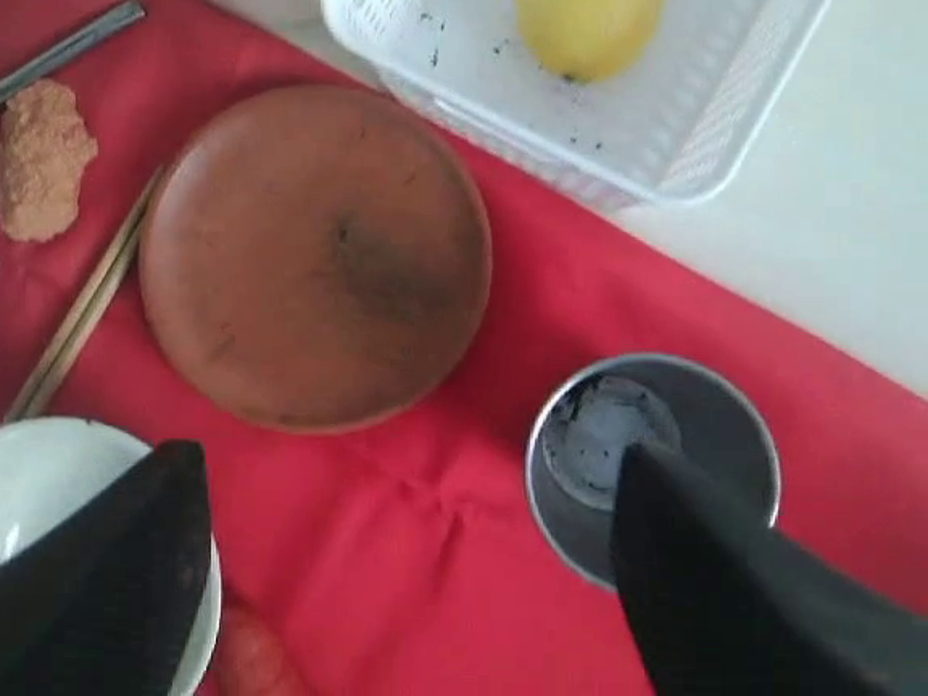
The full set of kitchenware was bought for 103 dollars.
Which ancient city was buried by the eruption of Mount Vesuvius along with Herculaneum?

Pompeii

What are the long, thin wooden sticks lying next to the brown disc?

Chopsticks

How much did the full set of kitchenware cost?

The full set of kitchenware cost 103 dollars.

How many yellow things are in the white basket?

One

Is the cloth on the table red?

Yes, the cloth is red.

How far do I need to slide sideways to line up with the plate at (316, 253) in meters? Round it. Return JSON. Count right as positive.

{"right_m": -0.04}

